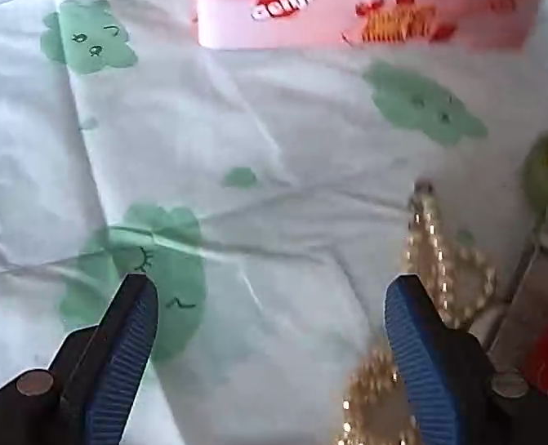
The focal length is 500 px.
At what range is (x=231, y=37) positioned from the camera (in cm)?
23.7

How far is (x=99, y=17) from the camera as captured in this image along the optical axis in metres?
0.242

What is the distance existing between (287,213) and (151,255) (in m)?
0.050

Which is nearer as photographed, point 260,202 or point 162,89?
point 260,202

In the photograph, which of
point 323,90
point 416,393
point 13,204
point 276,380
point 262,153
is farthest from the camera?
point 323,90

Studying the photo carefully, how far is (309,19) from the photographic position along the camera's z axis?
9.17 inches

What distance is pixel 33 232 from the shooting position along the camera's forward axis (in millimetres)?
161

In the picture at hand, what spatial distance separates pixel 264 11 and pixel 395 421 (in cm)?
18.8

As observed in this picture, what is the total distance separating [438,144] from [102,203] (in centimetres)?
14.1

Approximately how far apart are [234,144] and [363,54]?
0.316ft

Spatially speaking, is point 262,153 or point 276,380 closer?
point 276,380

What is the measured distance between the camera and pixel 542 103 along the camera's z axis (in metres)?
0.235

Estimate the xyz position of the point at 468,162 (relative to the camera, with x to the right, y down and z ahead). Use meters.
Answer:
(0.084, -0.024, 0.204)

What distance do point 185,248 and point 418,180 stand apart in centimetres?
9.5

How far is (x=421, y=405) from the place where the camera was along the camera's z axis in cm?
8.9

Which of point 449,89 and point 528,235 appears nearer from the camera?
point 528,235

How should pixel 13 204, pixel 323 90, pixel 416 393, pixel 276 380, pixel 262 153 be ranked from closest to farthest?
pixel 416 393, pixel 276 380, pixel 13 204, pixel 262 153, pixel 323 90

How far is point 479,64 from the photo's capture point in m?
0.251

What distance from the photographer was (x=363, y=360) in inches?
5.80

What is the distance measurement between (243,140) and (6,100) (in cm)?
11.0

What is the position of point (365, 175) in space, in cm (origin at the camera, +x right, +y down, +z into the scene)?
(3.6, -1.8, 19.5)

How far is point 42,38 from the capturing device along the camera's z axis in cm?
22.6

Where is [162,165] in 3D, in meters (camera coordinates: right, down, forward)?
(-0.043, -0.021, 0.189)
